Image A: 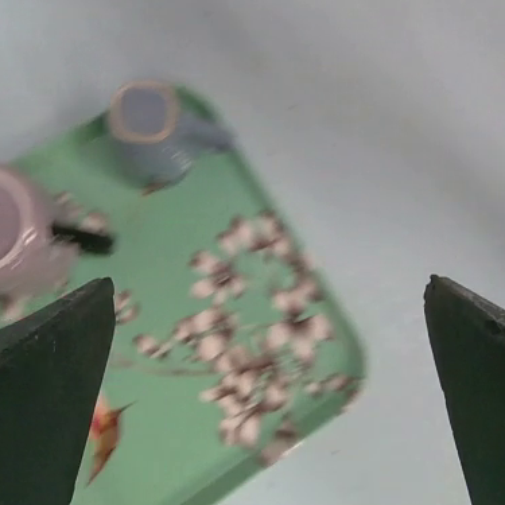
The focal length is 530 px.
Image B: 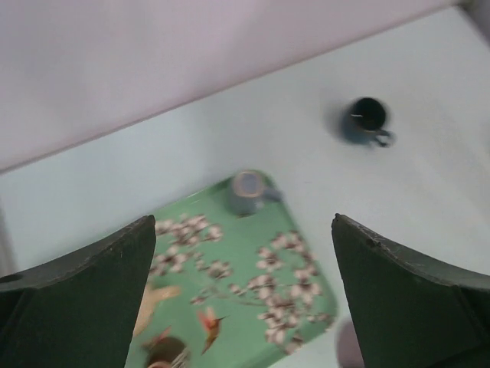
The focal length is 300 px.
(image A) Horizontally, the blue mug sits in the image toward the left.
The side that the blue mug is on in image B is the right.
